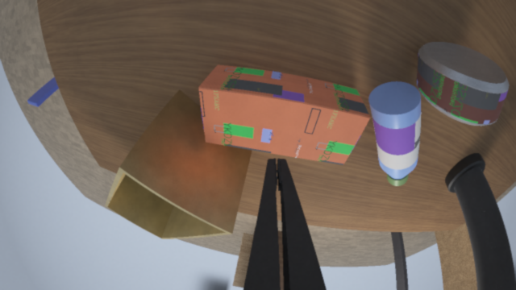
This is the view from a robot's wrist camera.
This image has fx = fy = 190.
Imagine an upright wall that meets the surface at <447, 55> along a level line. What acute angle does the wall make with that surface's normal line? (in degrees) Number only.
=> 90
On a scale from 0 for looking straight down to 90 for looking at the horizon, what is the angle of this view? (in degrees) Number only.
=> 46
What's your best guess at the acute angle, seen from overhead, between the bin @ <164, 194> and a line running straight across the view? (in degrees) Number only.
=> 44
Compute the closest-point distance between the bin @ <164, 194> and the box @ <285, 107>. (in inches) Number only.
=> 0.4
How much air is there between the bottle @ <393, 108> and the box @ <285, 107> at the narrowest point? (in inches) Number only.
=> 0.3
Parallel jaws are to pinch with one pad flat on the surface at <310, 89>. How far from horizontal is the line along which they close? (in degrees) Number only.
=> 0
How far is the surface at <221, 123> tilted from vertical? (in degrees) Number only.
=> 90
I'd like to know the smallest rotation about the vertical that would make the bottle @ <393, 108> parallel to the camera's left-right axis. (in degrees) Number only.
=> 59
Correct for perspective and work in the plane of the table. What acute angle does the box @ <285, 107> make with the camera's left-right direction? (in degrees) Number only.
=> 5
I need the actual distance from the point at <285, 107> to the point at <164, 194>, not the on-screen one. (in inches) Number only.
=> 4.5
